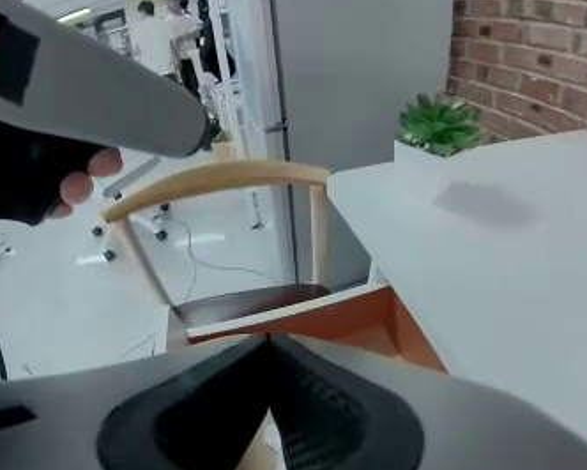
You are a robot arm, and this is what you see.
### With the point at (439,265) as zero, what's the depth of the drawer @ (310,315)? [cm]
16.4 centimetres.

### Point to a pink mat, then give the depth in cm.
This image doesn't seem to have a pink mat in it.

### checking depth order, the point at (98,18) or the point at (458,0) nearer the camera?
The point at (458,0).

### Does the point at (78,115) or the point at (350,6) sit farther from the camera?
The point at (350,6).

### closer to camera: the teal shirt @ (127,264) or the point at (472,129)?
I can't tell, because I don't see any teal shirt.

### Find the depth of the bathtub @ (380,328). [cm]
This photo doesn't show any bathtub.

